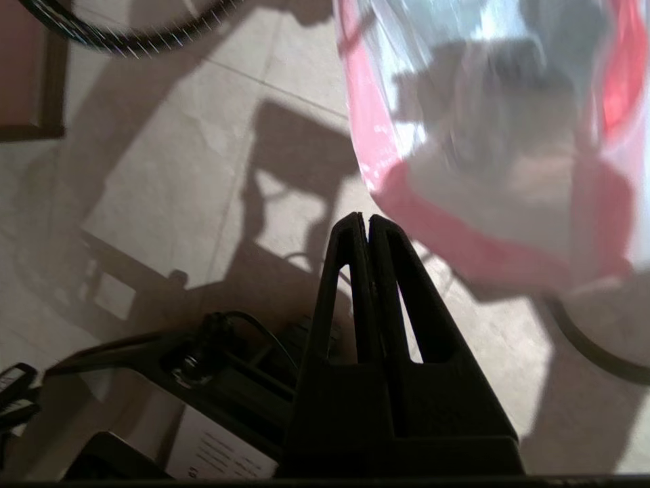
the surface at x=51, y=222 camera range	28.8 inches
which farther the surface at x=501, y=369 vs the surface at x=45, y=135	the surface at x=45, y=135
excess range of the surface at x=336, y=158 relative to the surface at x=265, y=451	7.2 inches
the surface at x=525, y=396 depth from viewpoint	20.3 inches
